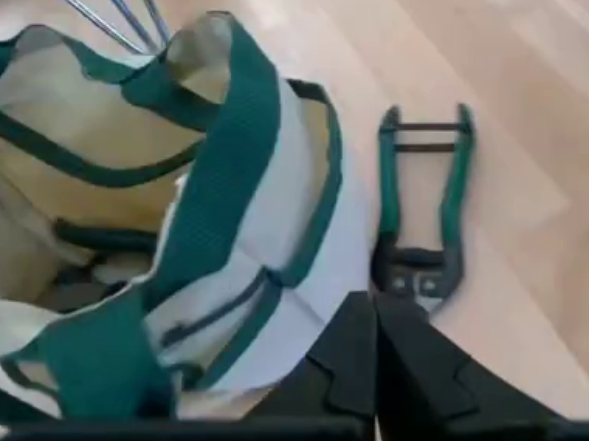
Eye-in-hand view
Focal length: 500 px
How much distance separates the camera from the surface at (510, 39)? 31.8 cm
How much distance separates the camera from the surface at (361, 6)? 37.0 cm
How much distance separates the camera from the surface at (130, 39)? 42.4 cm
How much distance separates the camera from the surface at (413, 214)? 27.5 cm
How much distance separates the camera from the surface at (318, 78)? 34.6 cm
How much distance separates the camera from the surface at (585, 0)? 31.7 cm
